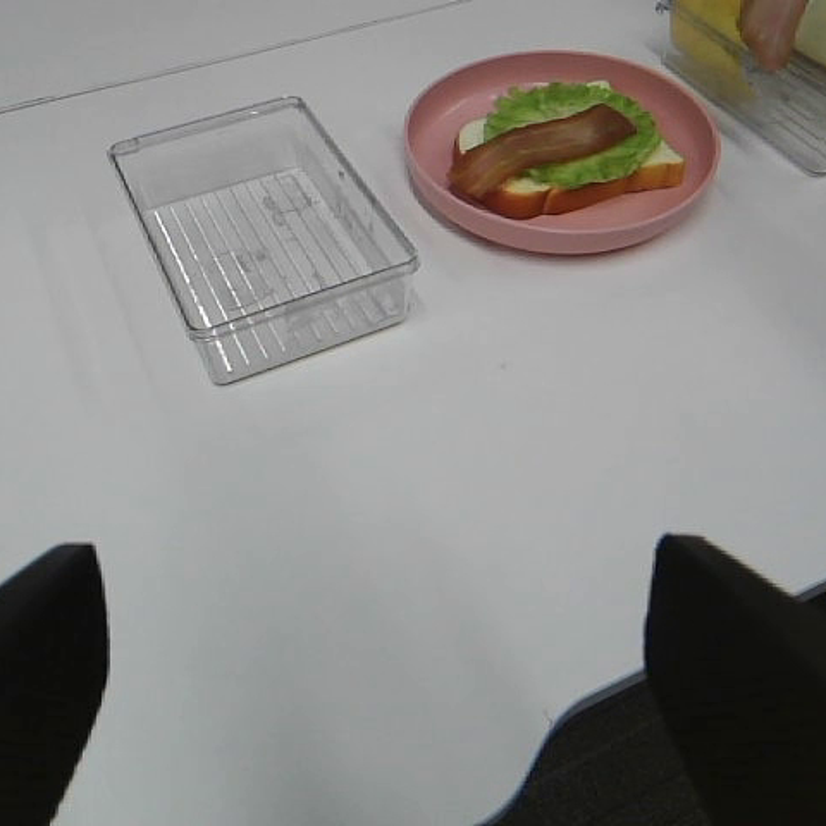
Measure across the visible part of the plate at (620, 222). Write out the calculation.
Real size ≈ 20.4 cm
Opposite edges: (406, 153), (718, 153)
Size in pixels = 718 - 406 = 312 px
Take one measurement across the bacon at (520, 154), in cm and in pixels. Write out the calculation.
Real size ≈ 12.3 cm
Opposite edges: (452, 181), (621, 114)
Size in pixels = sqrt((621 - 452)^2 + (181 - 114)^2) = 182 px
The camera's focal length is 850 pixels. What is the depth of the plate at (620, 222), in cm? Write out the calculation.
Distance from the camera = focal length * real size / size in pixels = 850 * 20.4 / 312 = 55.6 cm
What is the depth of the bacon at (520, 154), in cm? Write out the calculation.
Distance from the camera = focal length * real size / size in pixels = 850 * 12.3 / 182 = 57.4 cm
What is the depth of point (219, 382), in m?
0.475
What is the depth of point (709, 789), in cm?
10.3
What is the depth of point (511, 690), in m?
0.360
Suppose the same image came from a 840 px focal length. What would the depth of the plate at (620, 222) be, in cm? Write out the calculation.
Distance from the camera = focal length * real size / size in pixels = 840 * 20.4 / 312 = 54.9 cm
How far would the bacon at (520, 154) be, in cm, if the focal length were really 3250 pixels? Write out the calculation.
Distance from the camera = focal length * real size / size in pixels = 3250 * 12.3 / 182 = 219.6 cm
